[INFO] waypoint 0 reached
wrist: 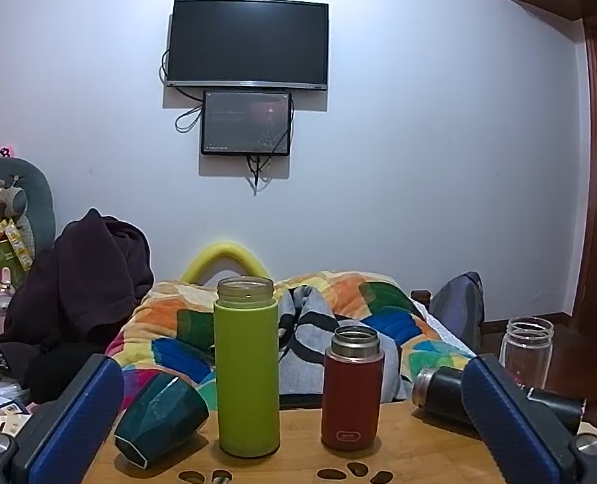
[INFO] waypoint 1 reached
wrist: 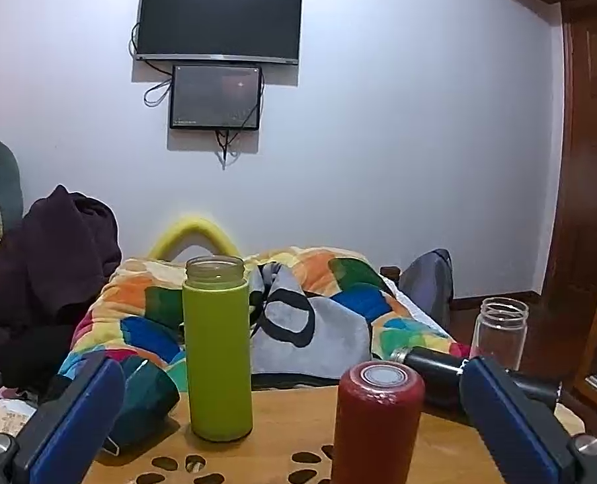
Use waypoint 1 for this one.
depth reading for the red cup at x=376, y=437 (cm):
24.5
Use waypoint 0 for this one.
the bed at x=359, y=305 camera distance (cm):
108.4
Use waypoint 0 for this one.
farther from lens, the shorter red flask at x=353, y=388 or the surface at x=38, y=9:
surface at x=38, y=9
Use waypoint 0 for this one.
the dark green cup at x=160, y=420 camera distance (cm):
34.3
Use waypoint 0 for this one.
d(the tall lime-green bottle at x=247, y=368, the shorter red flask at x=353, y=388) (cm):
10.5
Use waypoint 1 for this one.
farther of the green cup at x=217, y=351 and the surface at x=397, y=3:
surface at x=397, y=3
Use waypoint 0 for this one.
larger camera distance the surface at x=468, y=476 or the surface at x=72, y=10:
surface at x=72, y=10
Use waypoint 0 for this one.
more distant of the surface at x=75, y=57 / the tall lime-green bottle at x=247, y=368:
surface at x=75, y=57
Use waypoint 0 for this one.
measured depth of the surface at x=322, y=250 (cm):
198.9
